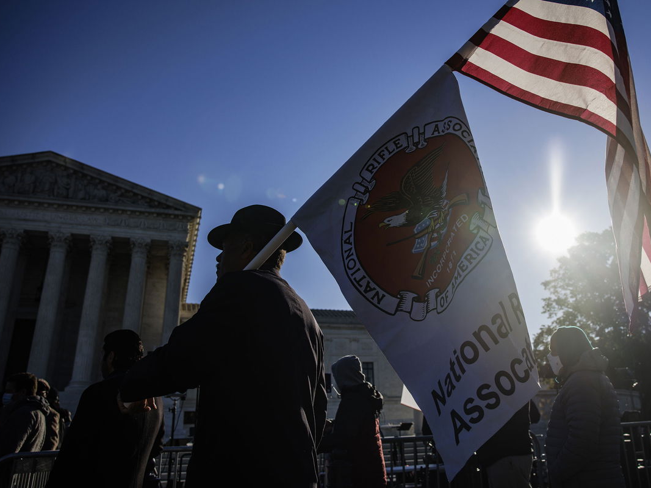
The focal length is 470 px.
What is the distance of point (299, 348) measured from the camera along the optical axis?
2082 mm

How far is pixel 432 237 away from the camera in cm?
265

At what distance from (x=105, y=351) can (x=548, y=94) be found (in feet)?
11.6

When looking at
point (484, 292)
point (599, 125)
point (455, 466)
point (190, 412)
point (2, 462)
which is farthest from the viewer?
point (190, 412)

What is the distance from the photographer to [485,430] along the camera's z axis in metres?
2.15

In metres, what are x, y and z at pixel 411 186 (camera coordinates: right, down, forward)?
(0.51, -0.34, 2.78)

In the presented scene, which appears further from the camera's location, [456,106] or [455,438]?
[456,106]

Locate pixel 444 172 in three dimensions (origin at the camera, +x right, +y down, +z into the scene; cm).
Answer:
(70, -42, 279)

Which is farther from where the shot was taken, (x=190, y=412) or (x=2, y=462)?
(x=190, y=412)

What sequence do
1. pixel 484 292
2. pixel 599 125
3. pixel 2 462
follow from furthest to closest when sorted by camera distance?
pixel 2 462, pixel 599 125, pixel 484 292

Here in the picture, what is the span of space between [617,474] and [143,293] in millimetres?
28200

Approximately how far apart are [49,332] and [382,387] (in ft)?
85.2

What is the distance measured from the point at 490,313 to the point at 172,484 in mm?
4649

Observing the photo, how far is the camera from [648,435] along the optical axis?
657 cm

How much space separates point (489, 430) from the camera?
215 cm

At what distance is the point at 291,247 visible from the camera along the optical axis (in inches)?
107

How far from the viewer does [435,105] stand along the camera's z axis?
2888 mm

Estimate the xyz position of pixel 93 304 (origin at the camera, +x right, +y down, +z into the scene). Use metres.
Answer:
(-13.22, 3.43, 27.41)

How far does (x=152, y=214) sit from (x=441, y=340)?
2960 cm

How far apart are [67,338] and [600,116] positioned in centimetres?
3228

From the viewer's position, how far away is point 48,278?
27.4m

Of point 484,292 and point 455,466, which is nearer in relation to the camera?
point 455,466

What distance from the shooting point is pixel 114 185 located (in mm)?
29862
